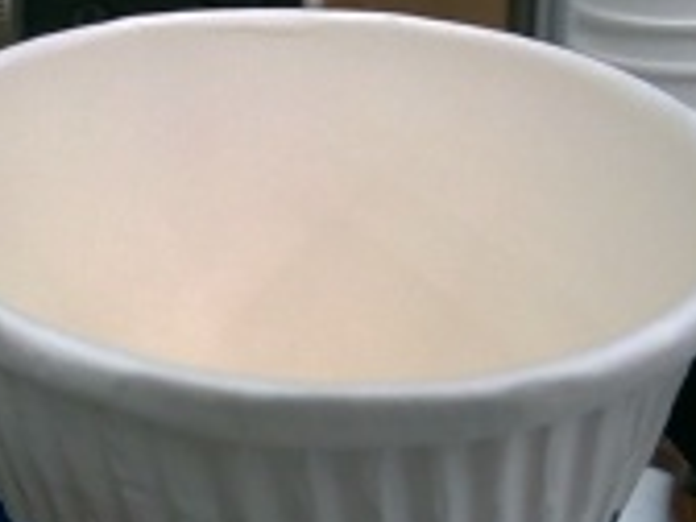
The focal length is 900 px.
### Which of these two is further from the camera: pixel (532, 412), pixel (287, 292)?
pixel (287, 292)

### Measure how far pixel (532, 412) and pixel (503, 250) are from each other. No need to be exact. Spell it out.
six centimetres

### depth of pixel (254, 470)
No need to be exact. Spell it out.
six centimetres

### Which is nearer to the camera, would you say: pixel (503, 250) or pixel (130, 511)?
pixel (130, 511)

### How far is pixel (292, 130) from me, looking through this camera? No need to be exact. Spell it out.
twelve centimetres

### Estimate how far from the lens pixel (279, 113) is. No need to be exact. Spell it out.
twelve centimetres

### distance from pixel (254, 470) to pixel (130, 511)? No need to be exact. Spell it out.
one centimetre

